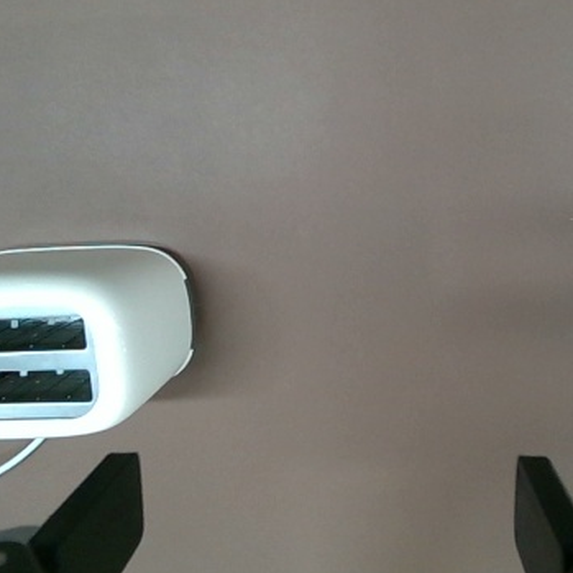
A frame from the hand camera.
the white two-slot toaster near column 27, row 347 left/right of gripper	left
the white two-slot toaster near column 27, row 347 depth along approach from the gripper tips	34 centimetres
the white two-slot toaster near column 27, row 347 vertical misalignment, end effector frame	down: 4 centimetres
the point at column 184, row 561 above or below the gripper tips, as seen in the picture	below
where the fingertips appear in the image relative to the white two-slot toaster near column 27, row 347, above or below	below
